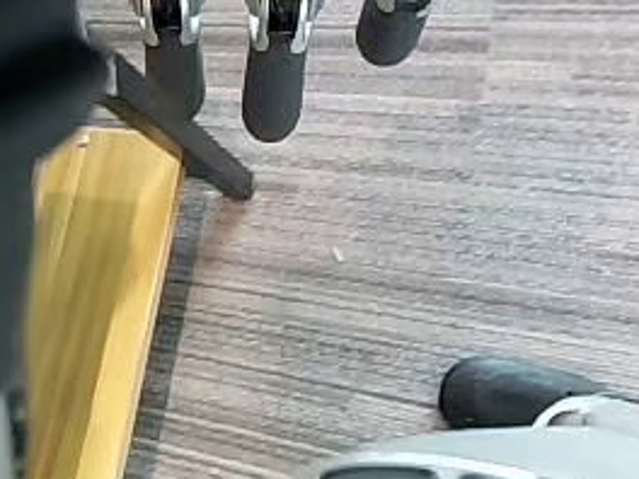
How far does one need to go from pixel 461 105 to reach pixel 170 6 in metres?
0.47

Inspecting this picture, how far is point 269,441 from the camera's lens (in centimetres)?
57.7

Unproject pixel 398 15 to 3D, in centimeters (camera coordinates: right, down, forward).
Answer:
(1.6, -4.6, 14.9)

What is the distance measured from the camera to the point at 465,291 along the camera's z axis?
0.56 metres

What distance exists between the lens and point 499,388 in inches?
21.20

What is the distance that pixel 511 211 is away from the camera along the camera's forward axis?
558 millimetres

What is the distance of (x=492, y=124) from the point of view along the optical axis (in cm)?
56.9

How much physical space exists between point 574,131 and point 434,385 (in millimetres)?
211

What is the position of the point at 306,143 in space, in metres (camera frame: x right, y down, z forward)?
(-0.011, -0.079, 0.601)

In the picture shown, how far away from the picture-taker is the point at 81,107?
57mm

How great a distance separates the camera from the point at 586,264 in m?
0.54

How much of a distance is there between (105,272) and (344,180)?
202 millimetres

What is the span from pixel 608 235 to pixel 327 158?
0.685 ft

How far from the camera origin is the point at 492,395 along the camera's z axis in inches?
21.22

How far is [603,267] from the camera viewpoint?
54.0 centimetres

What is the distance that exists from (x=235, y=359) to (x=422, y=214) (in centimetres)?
18.5

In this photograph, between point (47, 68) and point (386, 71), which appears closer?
point (47, 68)

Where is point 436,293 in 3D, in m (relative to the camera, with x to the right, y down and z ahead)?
(0.084, 0.038, 0.563)

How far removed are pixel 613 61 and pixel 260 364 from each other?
349 mm
